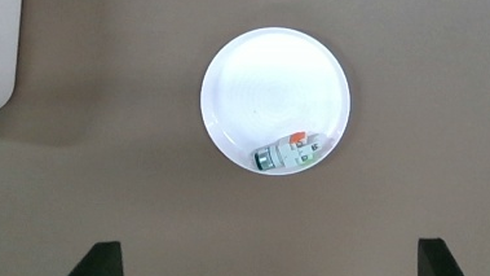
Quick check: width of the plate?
185 mm.
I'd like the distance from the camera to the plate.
630 mm.
